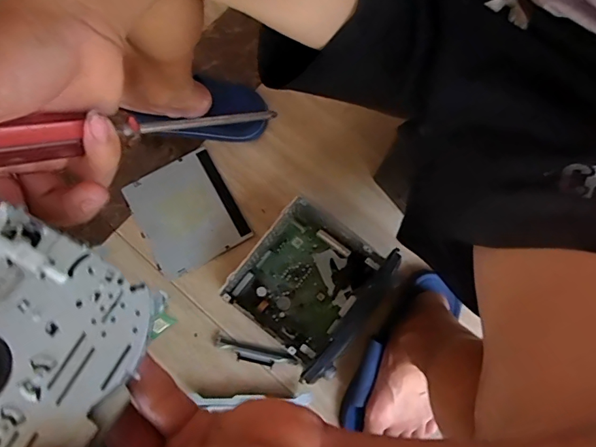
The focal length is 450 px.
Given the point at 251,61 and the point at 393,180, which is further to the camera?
the point at 251,61

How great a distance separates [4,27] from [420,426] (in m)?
0.63

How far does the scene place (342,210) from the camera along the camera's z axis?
729 mm

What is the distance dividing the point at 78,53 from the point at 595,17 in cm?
35.2

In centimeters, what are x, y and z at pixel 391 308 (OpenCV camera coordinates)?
(14.2, 12.9, 67.7)

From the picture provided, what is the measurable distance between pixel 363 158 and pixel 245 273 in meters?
0.28

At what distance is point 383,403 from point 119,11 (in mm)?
552

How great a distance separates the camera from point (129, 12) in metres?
0.25

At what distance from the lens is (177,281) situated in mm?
693

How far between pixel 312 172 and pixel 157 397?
0.58 m

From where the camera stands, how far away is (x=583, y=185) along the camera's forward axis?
0.35 m

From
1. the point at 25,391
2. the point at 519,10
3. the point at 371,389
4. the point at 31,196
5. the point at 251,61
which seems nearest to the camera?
the point at 25,391

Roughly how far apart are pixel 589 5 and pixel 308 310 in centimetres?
49.9

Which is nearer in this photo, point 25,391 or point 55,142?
point 25,391

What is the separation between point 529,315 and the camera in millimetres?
314

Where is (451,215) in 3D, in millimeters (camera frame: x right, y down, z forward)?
(155, -8, 449)

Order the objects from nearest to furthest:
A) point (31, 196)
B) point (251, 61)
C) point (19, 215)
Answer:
point (19, 215) → point (31, 196) → point (251, 61)

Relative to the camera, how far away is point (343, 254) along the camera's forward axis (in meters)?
0.68

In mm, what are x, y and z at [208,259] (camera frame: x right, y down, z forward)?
(-142, 57, 709)

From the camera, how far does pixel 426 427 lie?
619 mm

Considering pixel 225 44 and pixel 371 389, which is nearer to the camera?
pixel 371 389

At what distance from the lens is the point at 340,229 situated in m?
0.65

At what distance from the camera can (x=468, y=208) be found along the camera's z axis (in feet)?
1.42
